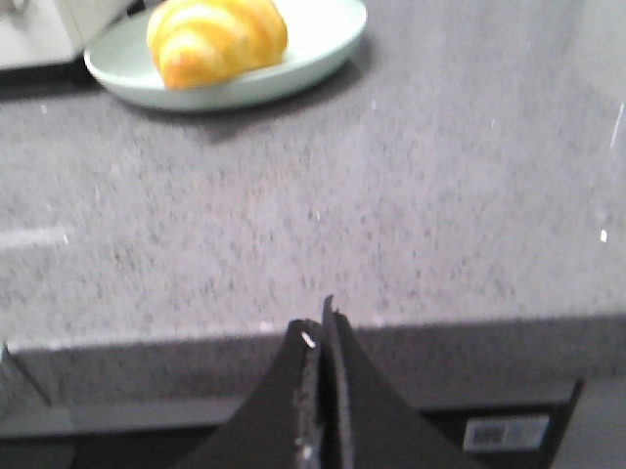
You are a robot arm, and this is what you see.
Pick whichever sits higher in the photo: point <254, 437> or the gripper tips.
The gripper tips.

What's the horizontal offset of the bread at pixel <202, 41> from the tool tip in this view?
Left 5.9 cm.

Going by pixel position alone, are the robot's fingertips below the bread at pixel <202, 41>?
Yes.

